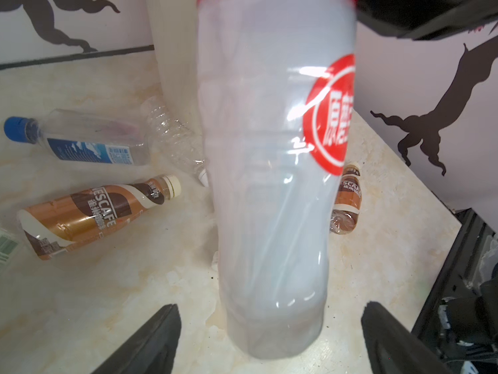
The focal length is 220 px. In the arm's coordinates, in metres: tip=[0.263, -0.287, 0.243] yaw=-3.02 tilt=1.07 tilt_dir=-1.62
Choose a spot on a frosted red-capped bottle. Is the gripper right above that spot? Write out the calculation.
Frosted red-capped bottle: at (276, 59)
Going straight down, the gripper lands at: (214, 335)
Error right in the picture ≈ -0.018 m (measured in the arm's xy plane; from this camera angle, the point appears right of the landing spot)
Error up in the picture ≈ 0.059 m
Picture right, in the arm's axes = (cos(yaw), sin(yaw)) = (cos(-3.02), sin(-3.02)) = (-0.993, -0.121)
Picture up, in the arm's axes = (-sin(yaw), cos(yaw)) = (0.121, -0.993)
Move = error right · picture right + error up · picture up = -0.018 · (-0.993, -0.121) + 0.059 · (0.121, -0.993) = (0.025, -0.056) m
Target = tip + move = (0.263, -0.287) + (0.025, -0.056) = (0.288, -0.343) m
Distance to move = √(0.025² + (-0.056)²) = 0.061 m
Lined up (within 0.02 m)? 0.061 ≥ 0.02, so no
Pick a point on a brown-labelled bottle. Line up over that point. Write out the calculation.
Brown-labelled bottle: at (63, 223)
Going straight down, the gripper lands at: (214, 335)
Error right in the picture ≈ -0.173 m
Error up in the picture ≈ 0.091 m
Picture right, in the arm's axes = (cos(yaw), sin(yaw)) = (cos(-3.02), sin(-3.02)) = (-0.993, -0.121)
Picture up, in the arm's axes = (-sin(yaw), cos(yaw)) = (0.121, -0.993)
Move = error right · picture right + error up · picture up = -0.173 · (-0.993, -0.121) + 0.091 · (0.121, -0.993) = (0.183, -0.069) m
Target = tip + move = (0.263, -0.287) + (0.183, -0.069) = (0.446, -0.356) m
Distance to move = √(0.183² + (-0.069)²) = 0.196 m
Lined up before moving (within 0.02 m)? 0.196 ≥ 0.02, so no
